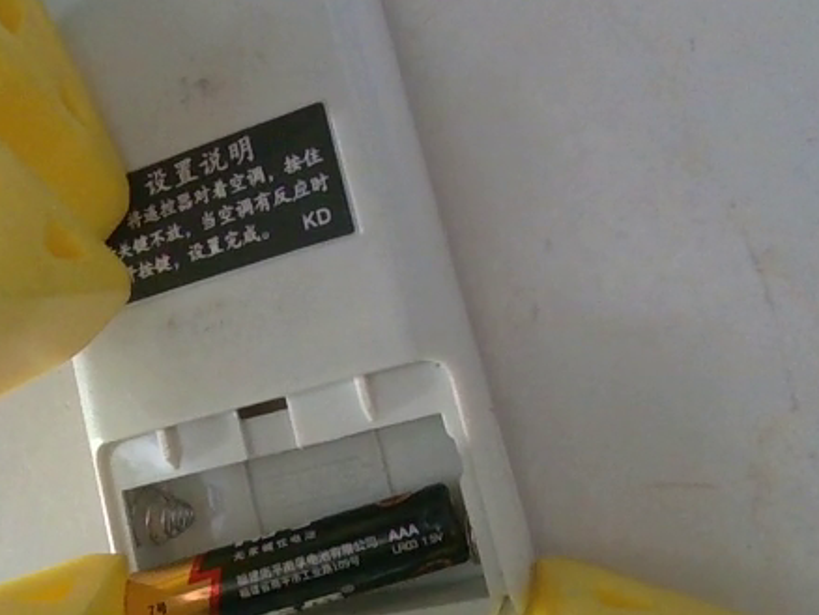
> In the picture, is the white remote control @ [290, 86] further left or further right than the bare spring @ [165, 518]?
Right
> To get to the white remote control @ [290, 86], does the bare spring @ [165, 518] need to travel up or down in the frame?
Up
